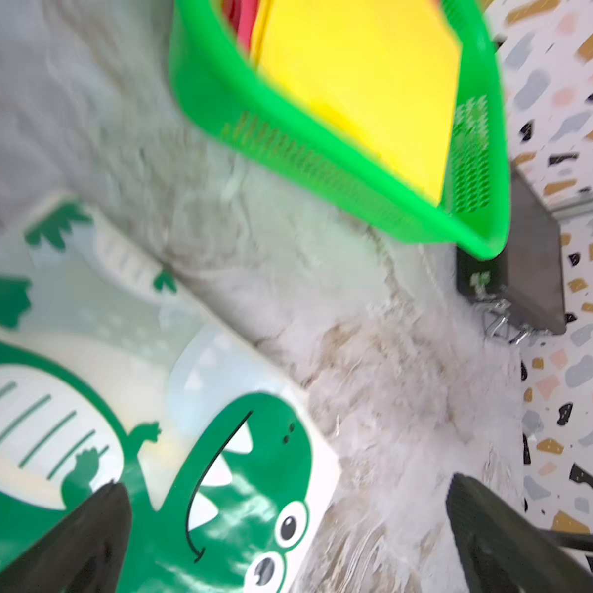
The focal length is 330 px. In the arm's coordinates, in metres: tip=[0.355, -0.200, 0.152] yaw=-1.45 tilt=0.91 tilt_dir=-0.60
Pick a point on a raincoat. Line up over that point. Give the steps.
Raincoat: at (26, 384)
Where the gripper would land: (174, 442)
Error right in the image ≈ -0.058 m
Error up in the image ≈ 0.027 m
Image right, in the arm's axes = (cos(yaw), sin(yaw)) = (cos(-1.45), sin(-1.45)) = (0.121, -0.993)
Image up, in the arm's axes = (-sin(yaw), cos(yaw)) = (0.993, 0.121)
Move = error right × image right + error up × image up = -0.058 × (0.121, -0.993) + 0.027 × (0.993, 0.121) = (0.020, 0.061) m
Goal = tip + move = (0.355, -0.200) + (0.020, 0.061) = (0.375, -0.139) m
Distance to move = √(0.020² + 0.061²) = 0.064 m
Lined up before moving (within 0.02 m)? 0.064 ≥ 0.02, so no
